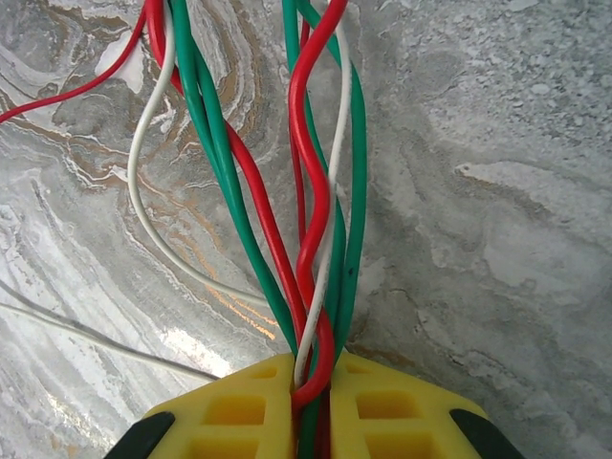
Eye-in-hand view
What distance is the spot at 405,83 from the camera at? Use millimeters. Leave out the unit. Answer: 92
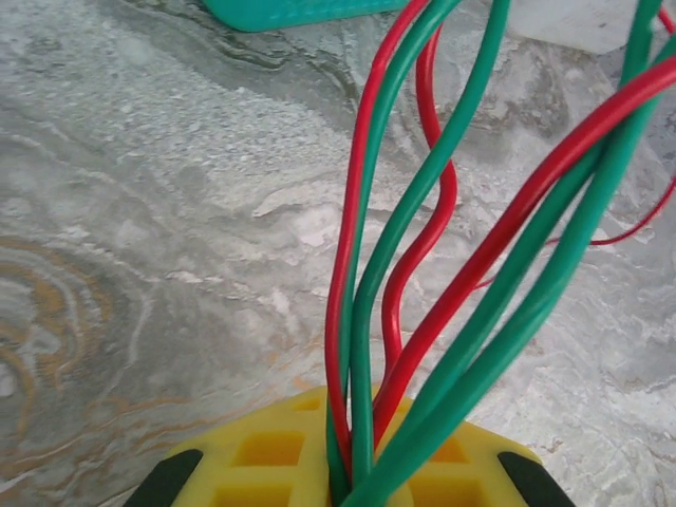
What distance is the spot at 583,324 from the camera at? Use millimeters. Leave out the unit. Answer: 242
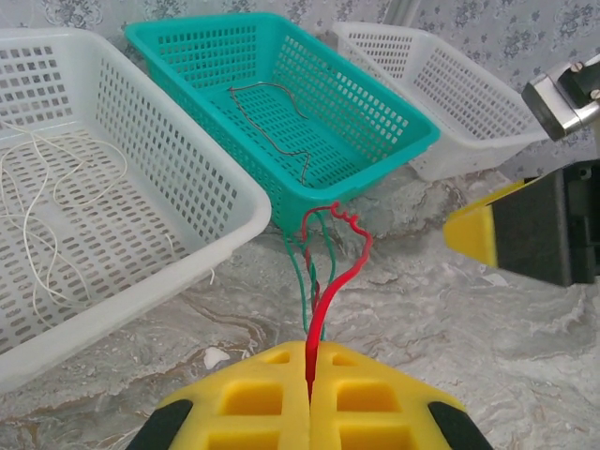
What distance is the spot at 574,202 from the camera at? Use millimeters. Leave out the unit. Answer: 186
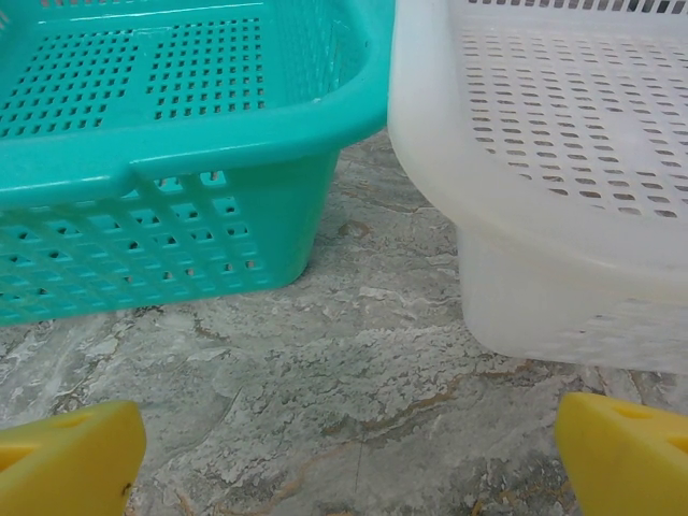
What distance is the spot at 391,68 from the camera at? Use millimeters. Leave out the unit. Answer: 87
